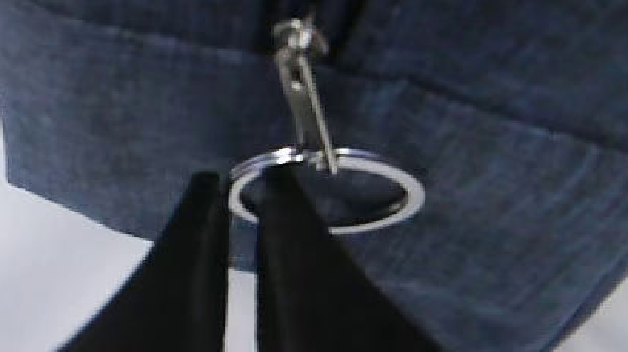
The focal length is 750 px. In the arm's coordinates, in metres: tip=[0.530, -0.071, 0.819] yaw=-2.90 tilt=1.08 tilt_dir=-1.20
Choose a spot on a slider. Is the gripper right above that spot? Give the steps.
Slider: pixel (293, 40)
Spot straight below the gripper: (300, 338)
Error right in the image ~ 0.016 m
Error up in the image ~ 0.004 m
Image right, in the arm's axes = (cos(yaw), sin(yaw)) = (cos(-2.90), sin(-2.90)) = (-0.971, -0.239)
Image up, in the arm's axes = (-sin(yaw), cos(yaw)) = (0.239, -0.971)
Move = error right * image right + error up * image up = 0.016 * (-0.971, -0.239) + 0.004 * (0.239, -0.971) = (-0.015, -0.008) m
Target = tip + move = (0.530, -0.071) + (-0.015, -0.008) = (0.515, -0.079) m
Length of the move = sqrt((-0.015)**2 + (-0.008)**2) = 0.017 m
Lined up (within 0.02 m)? 0.017 < 0.02, so yes
